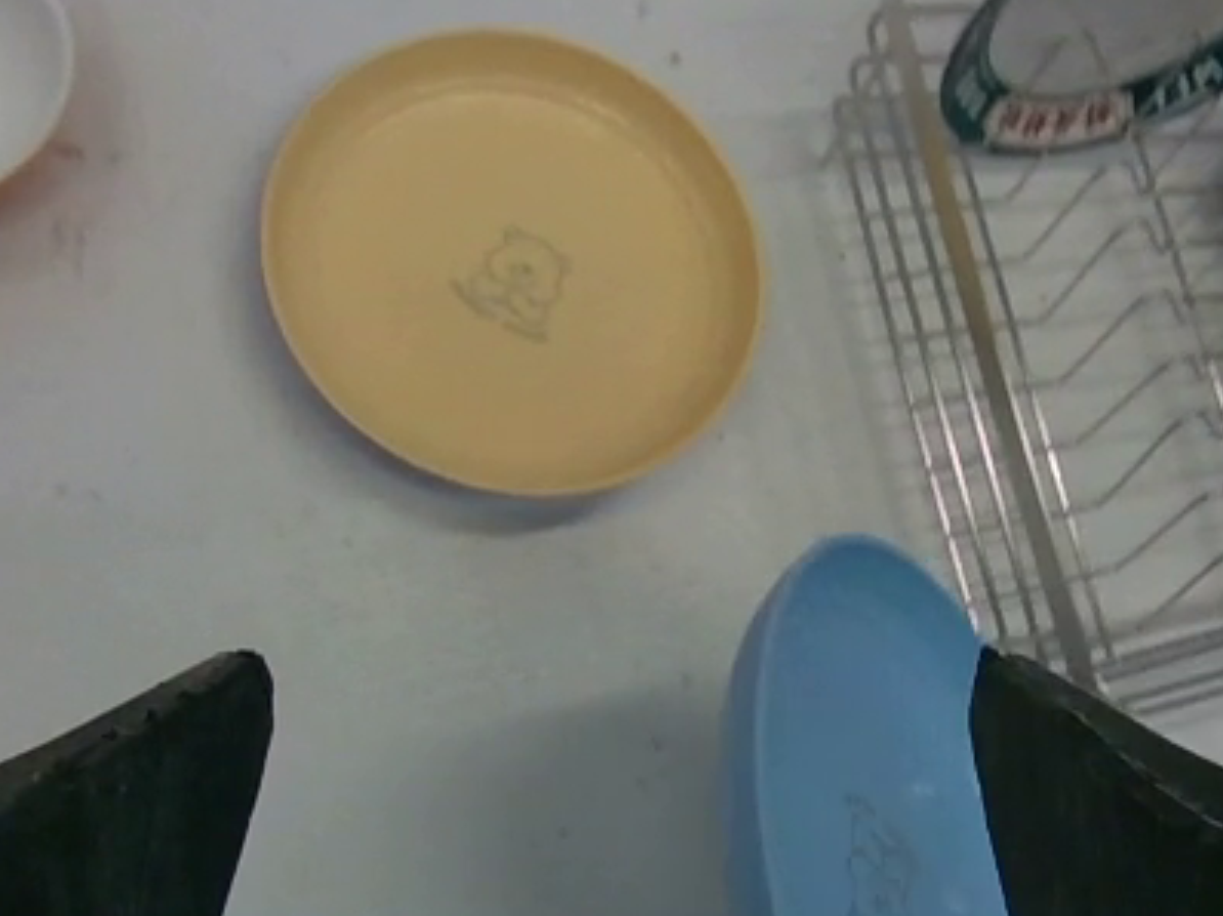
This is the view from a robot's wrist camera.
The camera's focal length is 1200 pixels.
left or right: which way does the dish rack at pixel (1156, 527) go to reach the yellow plate at pixel (514, 265)?
=> left
Is the yellow plate at pixel (514, 265) narrow enough for a 100 mm grip? Yes or no?
=> No
Within the camera frame, is the yellow plate at pixel (514, 265) situated up or down from the dish rack at pixel (1156, 527)?
=> up
